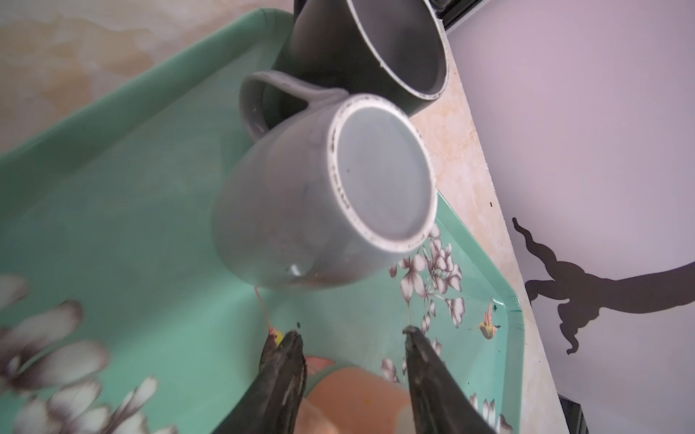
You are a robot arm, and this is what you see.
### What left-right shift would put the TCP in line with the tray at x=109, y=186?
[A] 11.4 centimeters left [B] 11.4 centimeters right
[A] 11.4 centimeters left

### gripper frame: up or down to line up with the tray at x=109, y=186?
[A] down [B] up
[B] up

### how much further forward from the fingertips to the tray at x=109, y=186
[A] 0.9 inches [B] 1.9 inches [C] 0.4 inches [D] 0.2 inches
[B] 1.9 inches

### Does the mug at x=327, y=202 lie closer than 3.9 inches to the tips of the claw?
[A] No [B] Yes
[B] Yes

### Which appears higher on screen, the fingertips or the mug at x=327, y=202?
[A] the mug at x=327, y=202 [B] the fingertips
[A] the mug at x=327, y=202

